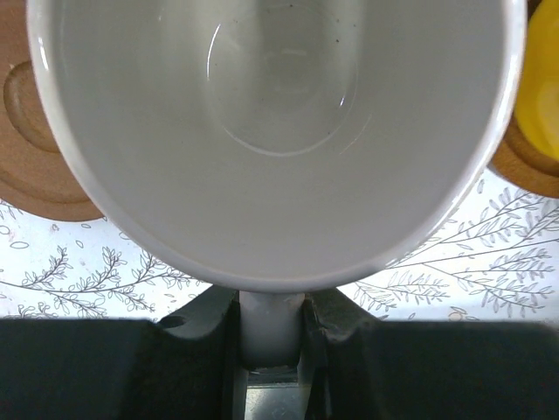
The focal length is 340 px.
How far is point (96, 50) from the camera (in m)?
0.08
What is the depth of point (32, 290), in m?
0.20
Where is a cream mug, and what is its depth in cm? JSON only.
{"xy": [278, 144], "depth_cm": 13.1}
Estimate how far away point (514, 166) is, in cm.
14.7
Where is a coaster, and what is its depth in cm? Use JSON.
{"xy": [37, 183], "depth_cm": 16.7}
